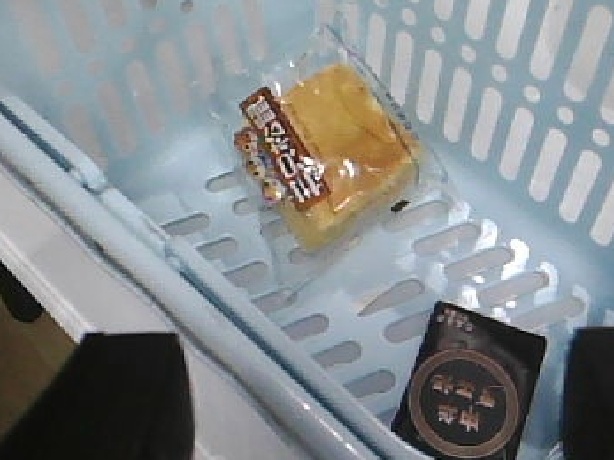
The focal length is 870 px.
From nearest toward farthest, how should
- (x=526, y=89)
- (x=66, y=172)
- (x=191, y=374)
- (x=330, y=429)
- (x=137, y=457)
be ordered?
(x=137, y=457) → (x=330, y=429) → (x=66, y=172) → (x=526, y=89) → (x=191, y=374)

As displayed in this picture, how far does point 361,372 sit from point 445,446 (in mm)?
61

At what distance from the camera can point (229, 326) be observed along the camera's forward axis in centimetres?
23.7

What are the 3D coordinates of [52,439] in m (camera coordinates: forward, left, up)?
(0.091, 0.025, -0.021)

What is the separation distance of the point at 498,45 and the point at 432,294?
0.129 metres

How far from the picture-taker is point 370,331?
0.430 meters

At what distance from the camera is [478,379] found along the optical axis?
386 mm

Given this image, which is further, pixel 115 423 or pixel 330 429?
pixel 330 429

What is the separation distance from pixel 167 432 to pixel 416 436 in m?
0.288

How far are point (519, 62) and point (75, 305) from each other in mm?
249

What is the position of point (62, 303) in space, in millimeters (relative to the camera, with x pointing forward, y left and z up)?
(453, 122, -36)

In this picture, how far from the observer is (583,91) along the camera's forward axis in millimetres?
372

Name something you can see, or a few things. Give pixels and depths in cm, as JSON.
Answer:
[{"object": "bread", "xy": [330, 154], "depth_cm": 42.4}, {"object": "tissue", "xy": [469, 386], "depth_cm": 38.5}]

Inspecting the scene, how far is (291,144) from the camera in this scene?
0.419 metres

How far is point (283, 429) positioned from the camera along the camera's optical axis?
0.231 m

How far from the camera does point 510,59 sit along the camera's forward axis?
39.3 cm

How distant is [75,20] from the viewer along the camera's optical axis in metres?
0.388

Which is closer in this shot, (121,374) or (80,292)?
(121,374)
